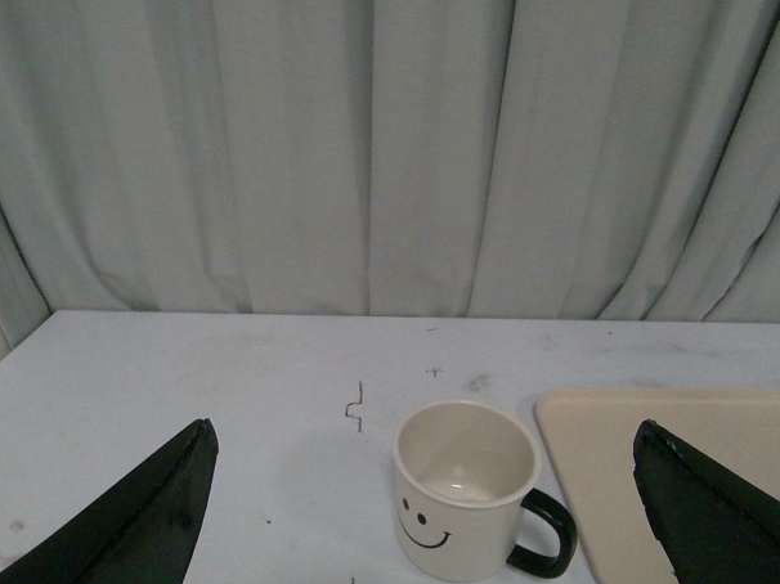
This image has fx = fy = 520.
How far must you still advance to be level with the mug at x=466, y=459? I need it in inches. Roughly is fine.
The fingertips would draw even with the mug at x=466, y=459 after a forward move of 8 inches.
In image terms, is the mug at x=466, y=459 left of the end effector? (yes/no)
No
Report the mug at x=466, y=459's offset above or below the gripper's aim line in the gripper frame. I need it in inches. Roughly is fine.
The up/down move of the end effector in its own frame that lines it up with the mug at x=466, y=459 is 9 inches down.
